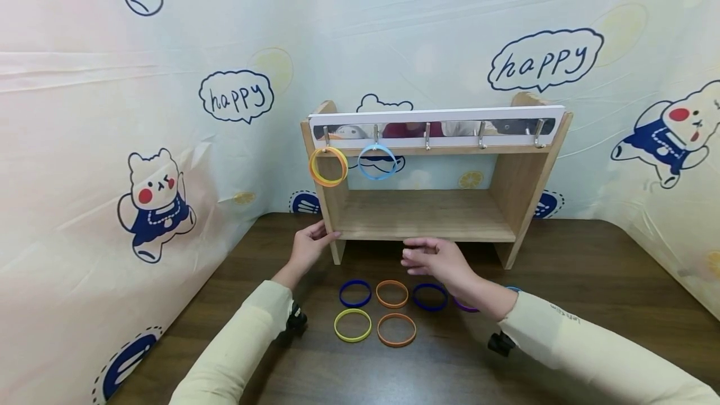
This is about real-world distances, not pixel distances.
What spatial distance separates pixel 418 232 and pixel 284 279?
28.3cm

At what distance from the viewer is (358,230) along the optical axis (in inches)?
22.65

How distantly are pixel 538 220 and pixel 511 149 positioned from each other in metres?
0.447

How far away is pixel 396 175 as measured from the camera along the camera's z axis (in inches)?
27.50

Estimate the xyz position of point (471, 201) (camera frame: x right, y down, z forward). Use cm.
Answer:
(25.1, 0.0, 65.5)

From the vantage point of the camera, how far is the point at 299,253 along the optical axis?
0.514 metres

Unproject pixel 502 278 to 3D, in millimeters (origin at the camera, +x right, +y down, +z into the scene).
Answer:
(289, 184, 575)

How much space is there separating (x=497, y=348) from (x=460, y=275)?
0.133 meters

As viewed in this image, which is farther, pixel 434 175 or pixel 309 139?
pixel 434 175

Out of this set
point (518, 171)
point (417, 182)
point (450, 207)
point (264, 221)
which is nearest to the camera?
point (518, 171)

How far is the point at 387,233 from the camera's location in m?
0.565

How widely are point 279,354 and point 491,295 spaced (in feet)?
1.209

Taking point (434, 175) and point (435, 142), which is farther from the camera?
point (434, 175)

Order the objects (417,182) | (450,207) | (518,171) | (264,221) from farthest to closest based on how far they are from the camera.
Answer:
(264,221) > (417,182) > (450,207) > (518,171)

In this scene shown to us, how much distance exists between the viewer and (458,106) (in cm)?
57.5

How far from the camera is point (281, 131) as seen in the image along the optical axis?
2.032ft

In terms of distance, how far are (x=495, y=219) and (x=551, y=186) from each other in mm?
221

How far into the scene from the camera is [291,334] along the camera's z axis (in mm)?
474

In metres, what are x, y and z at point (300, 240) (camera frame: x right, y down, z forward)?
(-0.142, 0.088, 0.537)

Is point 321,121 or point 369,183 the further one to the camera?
point 369,183

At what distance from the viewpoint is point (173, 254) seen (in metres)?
0.528

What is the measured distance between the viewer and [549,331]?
0.321 meters

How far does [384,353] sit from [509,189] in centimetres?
43.0
